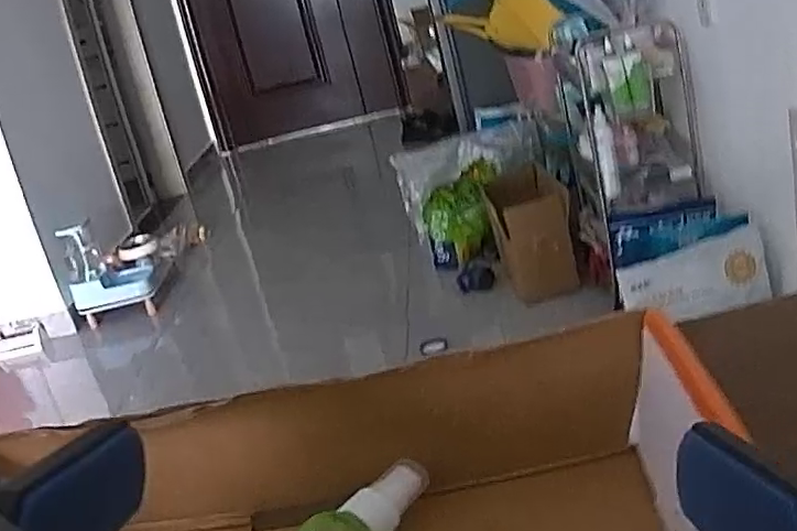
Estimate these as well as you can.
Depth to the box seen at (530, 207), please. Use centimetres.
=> Approximately 206 centimeters.
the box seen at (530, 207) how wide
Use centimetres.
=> Approximately 19 centimeters.
